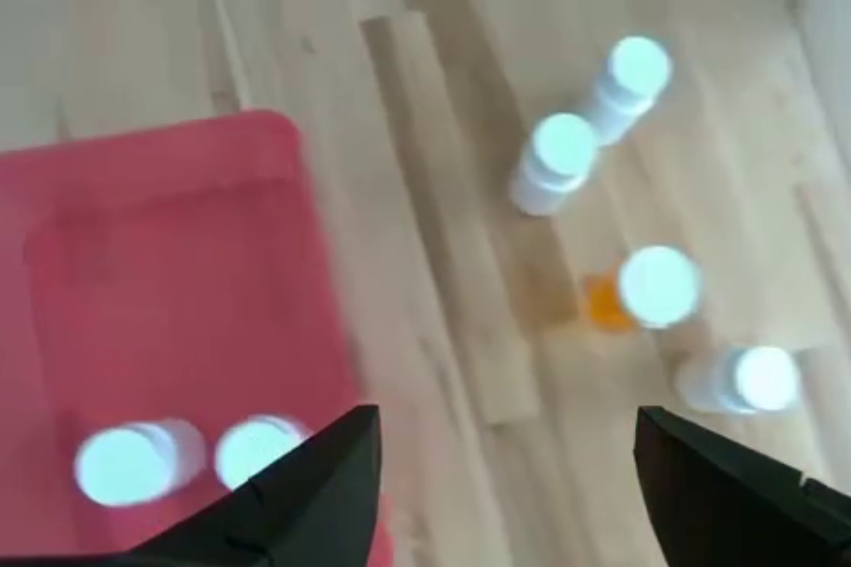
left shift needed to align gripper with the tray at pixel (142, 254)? Yes
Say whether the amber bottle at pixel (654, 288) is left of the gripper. No
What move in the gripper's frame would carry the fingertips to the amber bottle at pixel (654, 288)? 3.7in right, 1.5in down, 8.4in forward
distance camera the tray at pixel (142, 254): 13.9in
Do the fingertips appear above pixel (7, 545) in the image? Yes
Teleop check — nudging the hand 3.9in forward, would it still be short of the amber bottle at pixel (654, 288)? Yes
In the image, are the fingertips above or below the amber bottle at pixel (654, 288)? Below
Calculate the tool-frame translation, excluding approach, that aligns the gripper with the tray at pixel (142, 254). 8.1in left, 1.1in down
